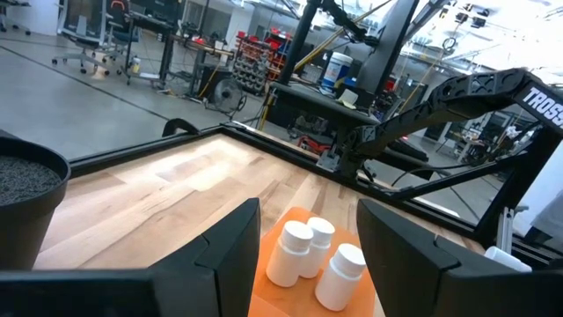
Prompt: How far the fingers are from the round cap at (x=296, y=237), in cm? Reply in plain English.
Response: Estimated at 21.9 cm.

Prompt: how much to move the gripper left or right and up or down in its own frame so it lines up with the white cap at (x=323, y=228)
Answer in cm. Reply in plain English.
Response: Go 3.8 cm to the right and 14.4 cm down.

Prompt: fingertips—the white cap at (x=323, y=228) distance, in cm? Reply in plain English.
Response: The white cap at (x=323, y=228) is 25.5 cm away.

